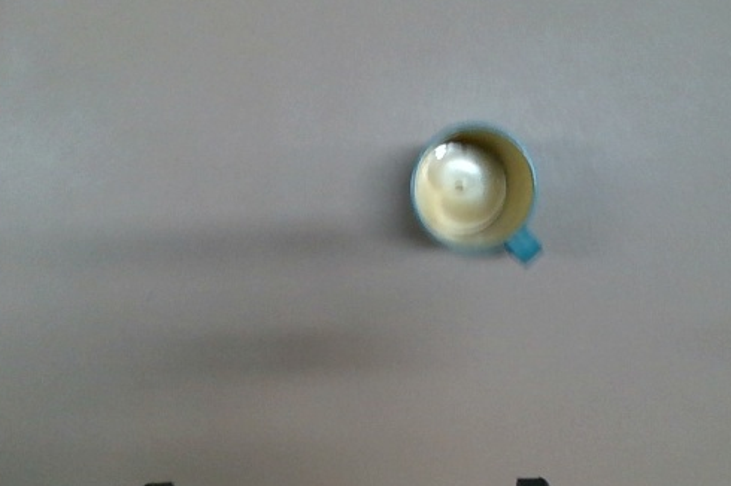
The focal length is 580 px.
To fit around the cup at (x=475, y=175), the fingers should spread 9.4 cm.
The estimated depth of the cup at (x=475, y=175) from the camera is 46.1 cm.
